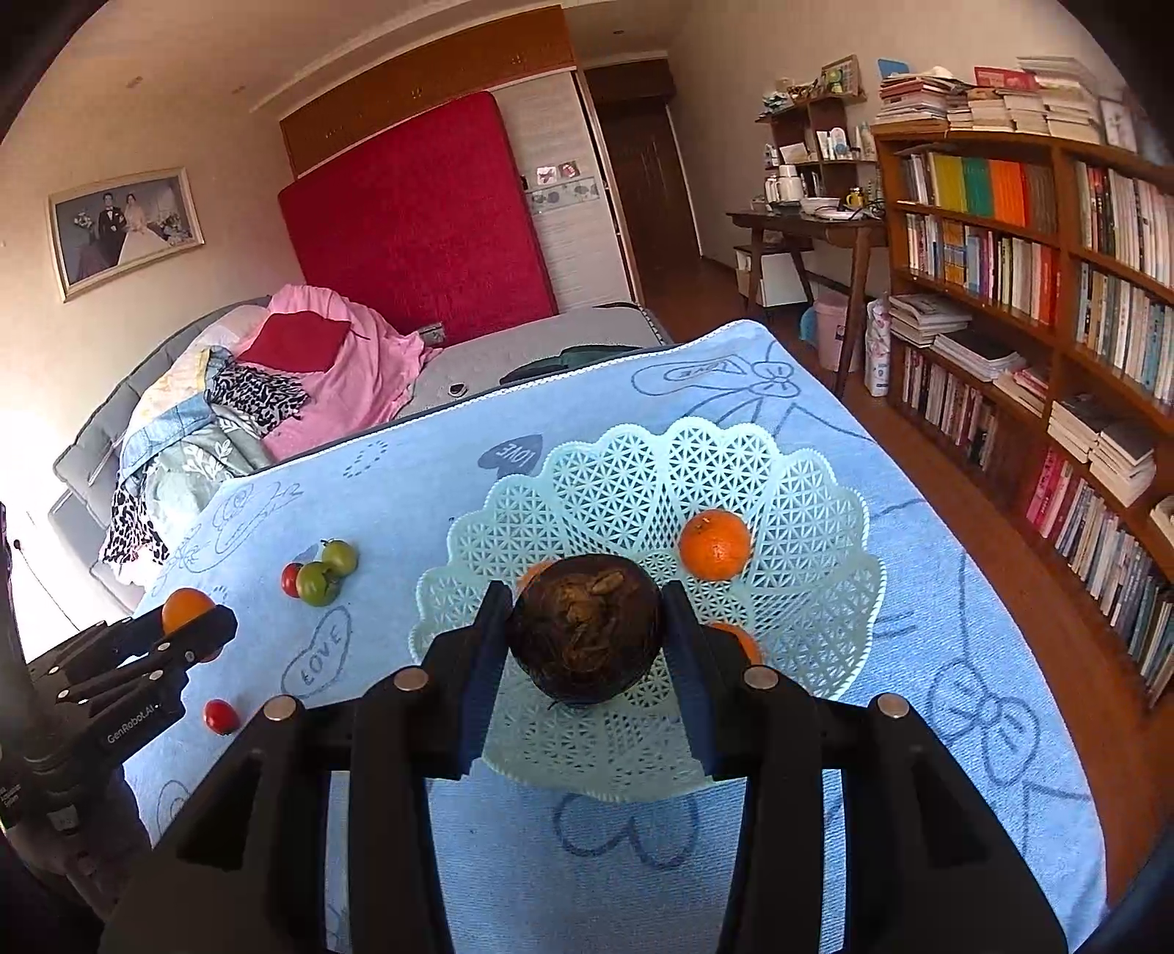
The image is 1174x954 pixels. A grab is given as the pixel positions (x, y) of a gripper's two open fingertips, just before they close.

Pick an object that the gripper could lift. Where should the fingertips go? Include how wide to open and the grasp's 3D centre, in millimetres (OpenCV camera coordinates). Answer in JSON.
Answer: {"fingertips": [[301, 617], [367, 545]], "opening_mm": 83, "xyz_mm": [-194, 77, 310]}

